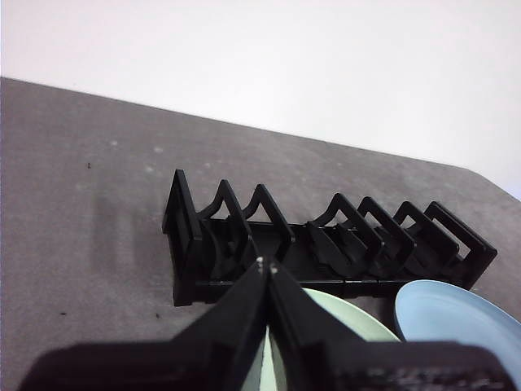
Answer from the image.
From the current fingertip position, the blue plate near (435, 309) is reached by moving 20 centimetres right, 22 centimetres down and 27 centimetres forward.
